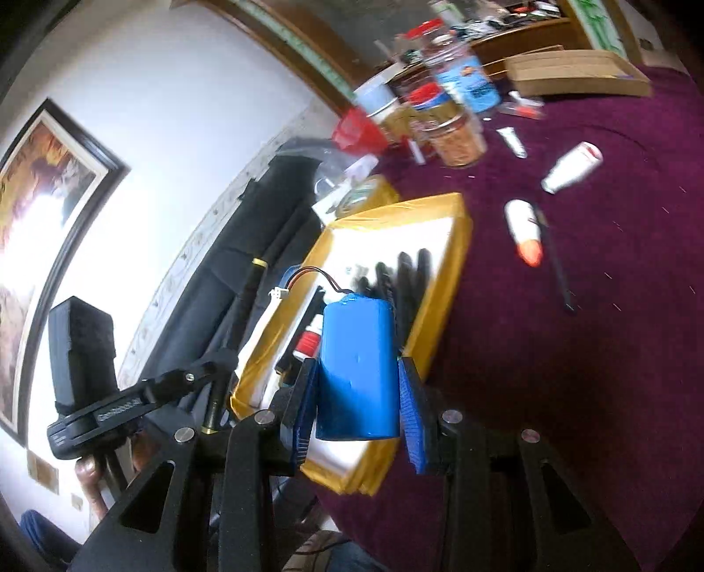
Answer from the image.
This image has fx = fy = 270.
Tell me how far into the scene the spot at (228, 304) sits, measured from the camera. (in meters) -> 1.128 m.
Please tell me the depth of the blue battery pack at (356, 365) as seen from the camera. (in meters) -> 0.115 m.
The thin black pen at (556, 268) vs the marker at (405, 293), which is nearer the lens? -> The thin black pen.
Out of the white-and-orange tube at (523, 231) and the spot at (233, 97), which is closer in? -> The white-and-orange tube at (523, 231).
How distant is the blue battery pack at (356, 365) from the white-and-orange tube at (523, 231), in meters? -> 0.203 m.
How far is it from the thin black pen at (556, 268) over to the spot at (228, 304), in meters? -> 1.200 m.
